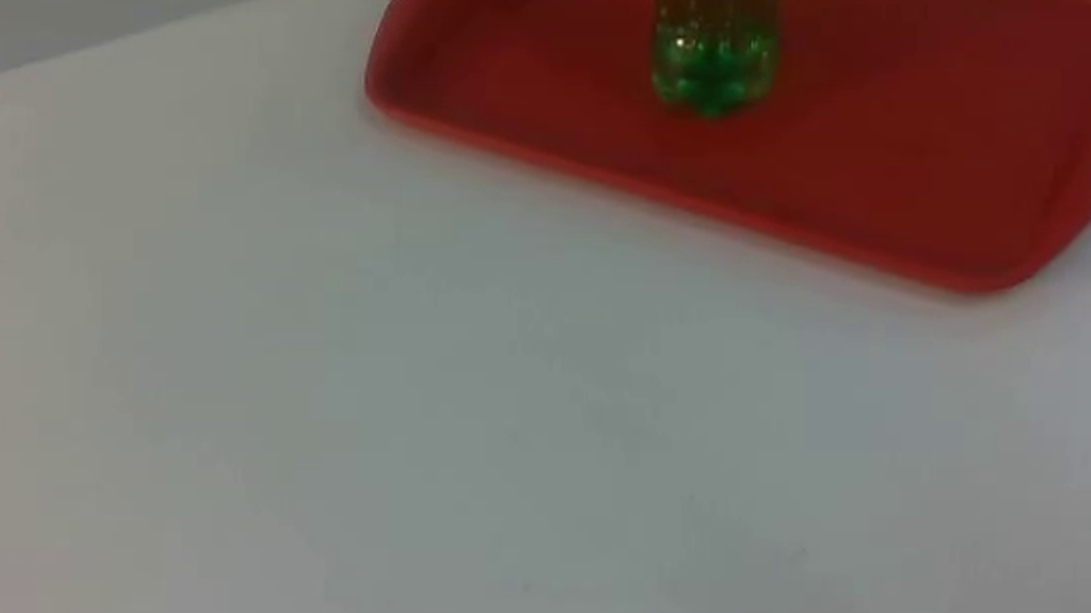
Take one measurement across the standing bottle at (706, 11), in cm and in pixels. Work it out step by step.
Real size ≈ 5.9 cm
Edges: (657, 11), (781, 13)
Apparent size = √((781 − 657)² + (13 − 11)²) = 124 px
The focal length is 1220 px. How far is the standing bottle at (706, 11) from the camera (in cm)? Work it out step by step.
Distance = focal length × real size ÷ apparent size = 1220 × 5.9 ÷ 124 = 58.0 cm
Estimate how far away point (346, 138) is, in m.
0.640
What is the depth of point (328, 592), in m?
0.463
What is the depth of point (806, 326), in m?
0.528
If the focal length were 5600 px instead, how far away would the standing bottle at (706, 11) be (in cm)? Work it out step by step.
Distance = focal length × real size ÷ apparent size = 5600 × 5.9 ÷ 124 = 266.5 cm
